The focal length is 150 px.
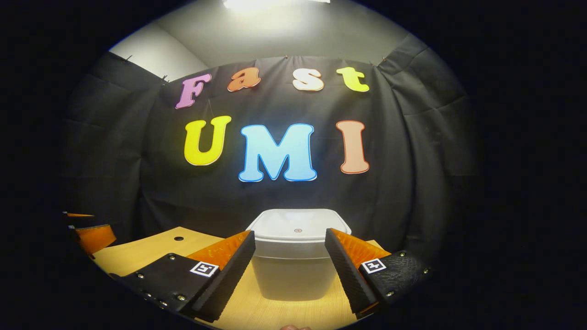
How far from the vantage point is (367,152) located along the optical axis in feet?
2.248

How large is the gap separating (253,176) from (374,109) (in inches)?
31.73

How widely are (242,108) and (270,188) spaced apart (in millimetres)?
518

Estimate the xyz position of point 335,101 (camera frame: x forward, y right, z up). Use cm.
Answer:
(71.4, 24.5, 42.3)

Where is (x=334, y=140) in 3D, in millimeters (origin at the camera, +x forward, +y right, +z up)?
(687, 211, 152)

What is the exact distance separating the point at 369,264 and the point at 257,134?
710 mm

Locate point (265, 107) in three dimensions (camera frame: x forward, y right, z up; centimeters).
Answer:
(72.3, -13.7, 37.0)

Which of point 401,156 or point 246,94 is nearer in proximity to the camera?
point 401,156

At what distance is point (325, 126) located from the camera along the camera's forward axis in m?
0.696

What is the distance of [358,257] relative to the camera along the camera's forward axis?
8.4cm

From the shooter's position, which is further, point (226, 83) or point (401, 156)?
point (226, 83)

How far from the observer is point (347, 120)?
2.304ft

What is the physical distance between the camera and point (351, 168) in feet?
2.199

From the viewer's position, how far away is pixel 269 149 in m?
0.678

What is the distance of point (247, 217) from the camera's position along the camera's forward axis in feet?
2.153

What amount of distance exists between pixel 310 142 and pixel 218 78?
0.844m

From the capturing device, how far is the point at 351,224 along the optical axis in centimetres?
64.8

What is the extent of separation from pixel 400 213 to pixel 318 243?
72.5 centimetres

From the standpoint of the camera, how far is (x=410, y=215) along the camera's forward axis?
601 mm

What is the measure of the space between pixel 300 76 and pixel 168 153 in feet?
3.233
